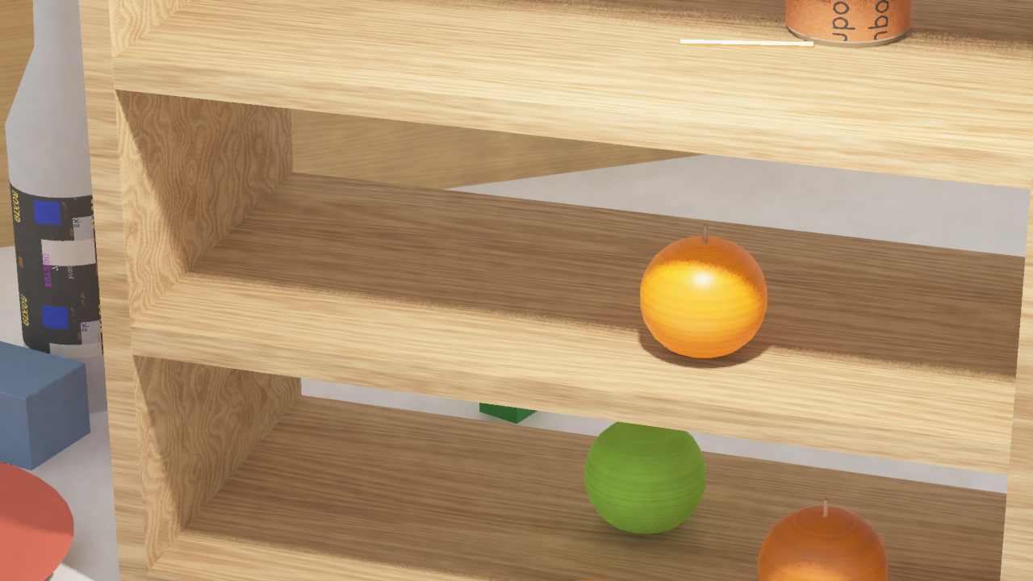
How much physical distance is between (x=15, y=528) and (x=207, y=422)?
5.04 inches

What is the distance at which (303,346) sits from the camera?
4.832 feet

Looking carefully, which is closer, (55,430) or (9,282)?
(55,430)

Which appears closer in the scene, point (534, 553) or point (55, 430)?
point (534, 553)

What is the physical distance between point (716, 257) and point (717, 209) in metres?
0.66

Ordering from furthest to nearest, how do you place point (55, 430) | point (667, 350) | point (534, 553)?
1. point (55, 430)
2. point (534, 553)
3. point (667, 350)

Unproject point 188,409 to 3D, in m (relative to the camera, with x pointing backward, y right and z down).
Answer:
(-1.589, -0.188, 0.068)

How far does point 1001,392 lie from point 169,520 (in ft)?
1.58

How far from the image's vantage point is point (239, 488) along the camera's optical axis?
165.0cm

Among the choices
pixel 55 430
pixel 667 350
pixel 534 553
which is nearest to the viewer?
pixel 667 350

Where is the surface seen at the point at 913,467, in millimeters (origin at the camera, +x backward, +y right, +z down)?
(-1708, 245, 109)

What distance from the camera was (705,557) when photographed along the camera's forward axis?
61.95 inches

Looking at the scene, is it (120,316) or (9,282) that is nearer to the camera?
(120,316)

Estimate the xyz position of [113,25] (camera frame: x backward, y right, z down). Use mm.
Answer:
(-1431, -208, -137)

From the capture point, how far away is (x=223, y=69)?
1418mm

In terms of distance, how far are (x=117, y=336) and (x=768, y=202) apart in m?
0.73

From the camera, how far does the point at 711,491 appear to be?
164.6cm

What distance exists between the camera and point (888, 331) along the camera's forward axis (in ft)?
4.88

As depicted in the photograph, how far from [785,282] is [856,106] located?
20.2 cm

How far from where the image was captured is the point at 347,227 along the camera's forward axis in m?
1.62

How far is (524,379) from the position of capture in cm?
143.5

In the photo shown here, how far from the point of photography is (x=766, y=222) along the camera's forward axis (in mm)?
2067

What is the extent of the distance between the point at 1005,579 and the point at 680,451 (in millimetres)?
239
